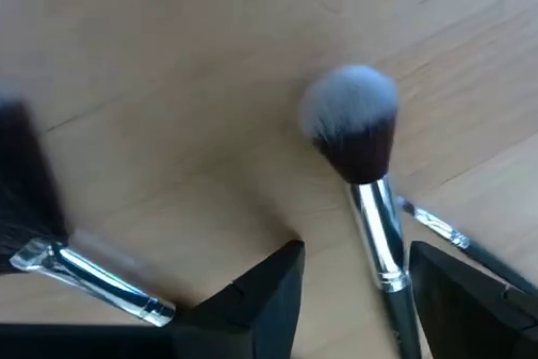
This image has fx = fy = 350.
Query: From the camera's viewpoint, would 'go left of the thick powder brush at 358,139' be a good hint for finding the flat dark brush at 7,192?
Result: yes
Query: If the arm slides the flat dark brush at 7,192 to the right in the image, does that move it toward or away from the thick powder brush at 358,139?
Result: toward
